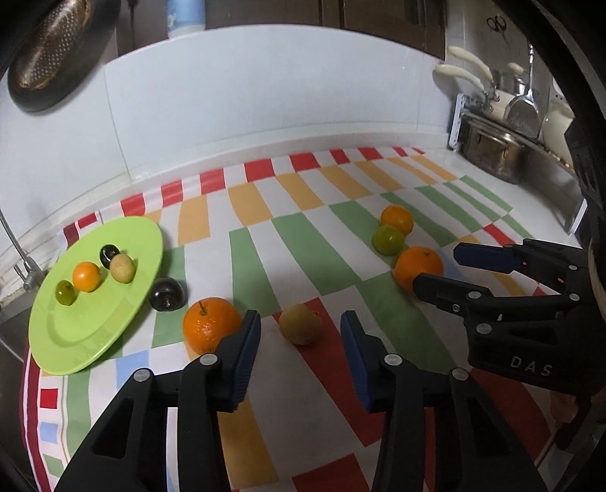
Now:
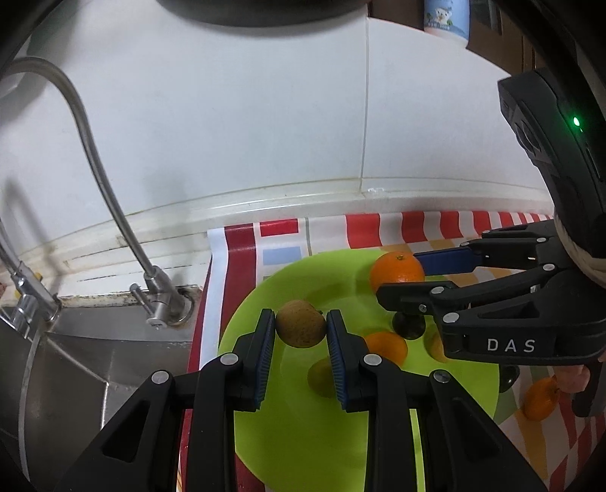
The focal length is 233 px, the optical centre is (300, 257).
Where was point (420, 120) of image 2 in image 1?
[155, 112]
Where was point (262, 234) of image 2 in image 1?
[80, 227]
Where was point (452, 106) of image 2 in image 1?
[182, 87]
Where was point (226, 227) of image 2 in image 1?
[64, 228]
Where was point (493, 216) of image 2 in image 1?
[281, 161]
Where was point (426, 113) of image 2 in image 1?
[159, 104]
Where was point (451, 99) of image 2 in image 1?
[180, 82]
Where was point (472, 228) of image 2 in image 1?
[243, 179]
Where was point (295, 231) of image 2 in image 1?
[96, 220]
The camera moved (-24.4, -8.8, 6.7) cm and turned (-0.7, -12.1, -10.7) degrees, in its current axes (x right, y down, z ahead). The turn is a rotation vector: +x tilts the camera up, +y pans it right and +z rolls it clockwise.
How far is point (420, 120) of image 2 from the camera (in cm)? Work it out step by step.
Same point in image 1: (155, 112)
Lens distortion: too large to triangulate
Depth ≈ 20.0 cm
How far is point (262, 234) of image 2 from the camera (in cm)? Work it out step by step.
Same point in image 1: (80, 227)
Lens distortion: too large to triangulate
Depth ≈ 25.1 cm
